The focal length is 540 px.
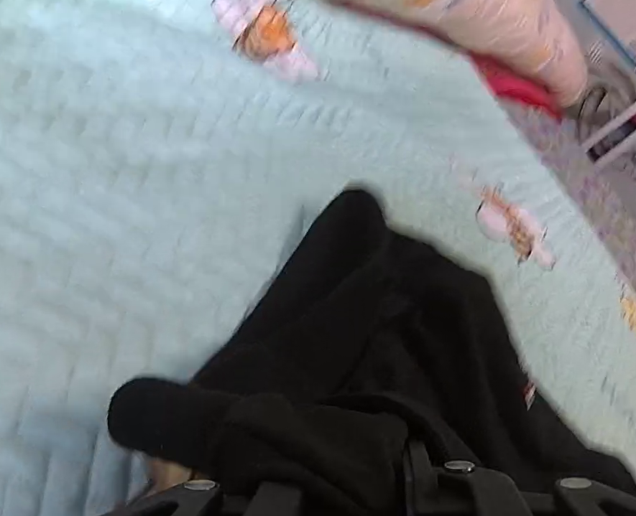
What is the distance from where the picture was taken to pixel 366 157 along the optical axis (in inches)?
18.06

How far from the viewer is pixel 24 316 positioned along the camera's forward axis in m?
0.191

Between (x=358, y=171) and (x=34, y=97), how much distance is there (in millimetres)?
268

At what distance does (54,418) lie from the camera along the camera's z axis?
6.95 inches

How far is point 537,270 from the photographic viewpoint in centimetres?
55.7

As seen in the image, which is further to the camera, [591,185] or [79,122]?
[591,185]

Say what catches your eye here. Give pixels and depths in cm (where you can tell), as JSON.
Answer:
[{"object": "pale green quilted bedspread", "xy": [34, 152], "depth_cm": 23.7}, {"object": "black garment", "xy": [386, 331]}]

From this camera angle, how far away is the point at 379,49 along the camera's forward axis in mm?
646

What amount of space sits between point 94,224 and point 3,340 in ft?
0.249

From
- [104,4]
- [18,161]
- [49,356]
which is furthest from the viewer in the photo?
[104,4]

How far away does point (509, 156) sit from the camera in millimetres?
766

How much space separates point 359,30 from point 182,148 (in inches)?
15.16

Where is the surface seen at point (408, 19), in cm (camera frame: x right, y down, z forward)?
(10.9, -31.6, 64.5)

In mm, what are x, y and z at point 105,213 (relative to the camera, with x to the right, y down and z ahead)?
(-104, -23, 247)

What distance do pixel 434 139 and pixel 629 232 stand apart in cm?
94.4

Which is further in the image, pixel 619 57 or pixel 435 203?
pixel 619 57

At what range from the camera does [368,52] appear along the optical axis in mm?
622

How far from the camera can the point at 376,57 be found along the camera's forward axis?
0.629 m
